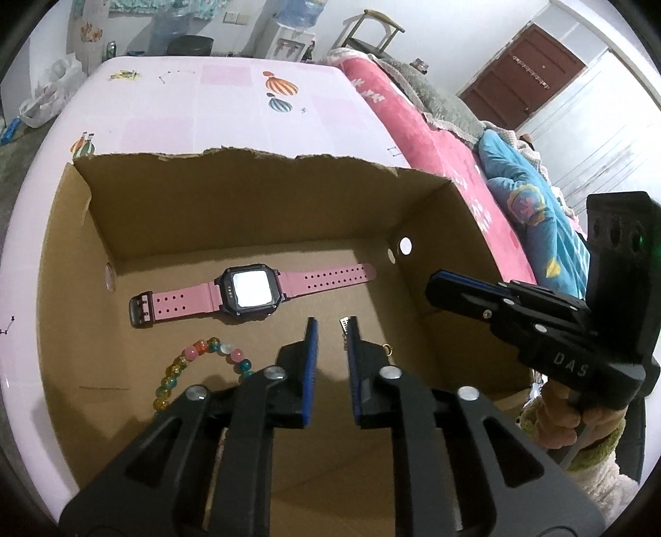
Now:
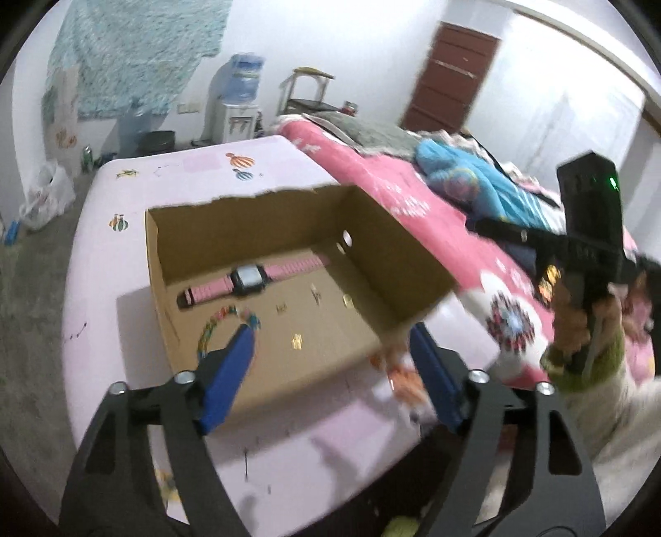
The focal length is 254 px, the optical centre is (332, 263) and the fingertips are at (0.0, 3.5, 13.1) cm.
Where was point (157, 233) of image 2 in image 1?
[89, 197]
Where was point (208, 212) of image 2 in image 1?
[195, 167]
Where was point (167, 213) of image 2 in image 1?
[116, 165]
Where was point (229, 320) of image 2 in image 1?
[207, 363]
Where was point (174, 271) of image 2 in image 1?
[131, 251]
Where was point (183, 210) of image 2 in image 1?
[146, 162]
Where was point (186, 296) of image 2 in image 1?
[142, 305]
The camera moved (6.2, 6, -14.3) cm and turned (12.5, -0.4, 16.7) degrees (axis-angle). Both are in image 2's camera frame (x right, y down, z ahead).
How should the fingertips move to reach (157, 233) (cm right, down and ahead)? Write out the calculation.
Same point in image 1: (89, 197)
Lens distortion: too large to triangulate
Depth ≈ 23.2 cm
Right of the camera ≈ -19.4 cm
Down from the camera ≈ -3.3 cm
Offset = (right, down, depth) - fingertips = (-19.4, -3.3, 23.2) - (0.0, 3.5, 13.1) = (-19.4, -6.8, 10.1) cm
Between the fingers? no
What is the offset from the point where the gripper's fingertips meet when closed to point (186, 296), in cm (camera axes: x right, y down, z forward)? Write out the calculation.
Same point in image 1: (142, 305)
Lens distortion: too large to triangulate
Depth ≈ 27.8 cm
Right of the camera ≈ -18.3 cm
Down from the camera ≈ 4.2 cm
Offset = (right, down, depth) - fingertips = (-18.3, 4.2, 27.8) - (0.0, 3.5, 13.1) = (-18.3, 0.7, 14.7) cm
Between the fingers? no
